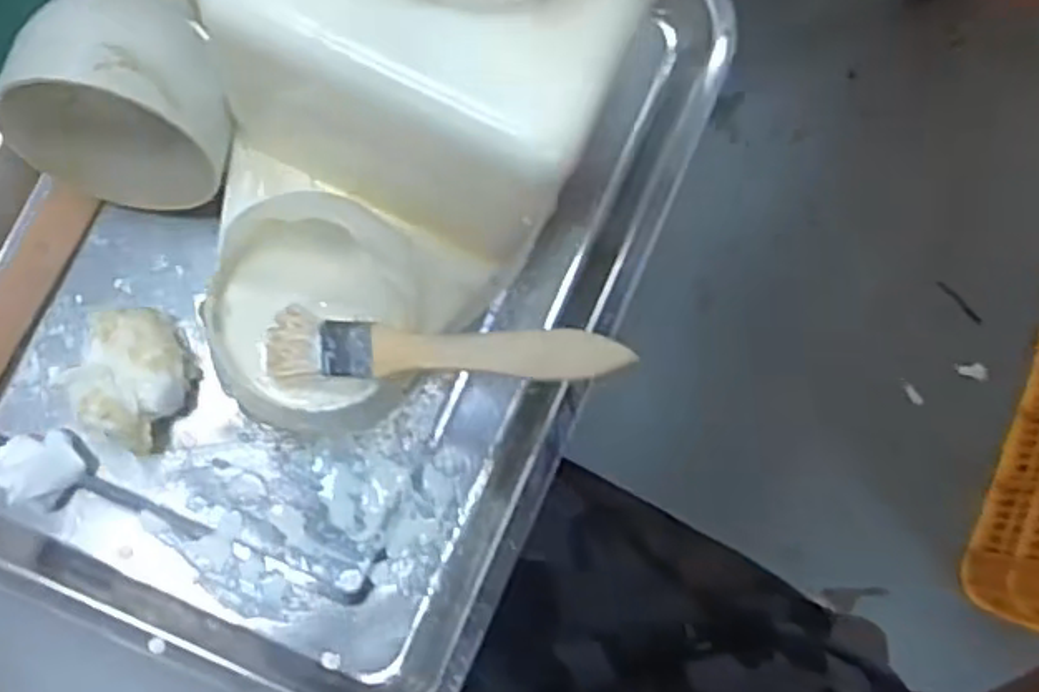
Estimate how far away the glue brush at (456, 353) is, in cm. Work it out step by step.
Edge pixels: (264, 348), (631, 350)
Real span across the view ≈ 13.9 cm
Span in pixels = √((631 − 264)² + (350 − 348)²) = 367 px
Focal length ≈ 940 px
Depth = focal length × real span / span in pixels = 940 × 13.9 / 367 = 35.6 cm
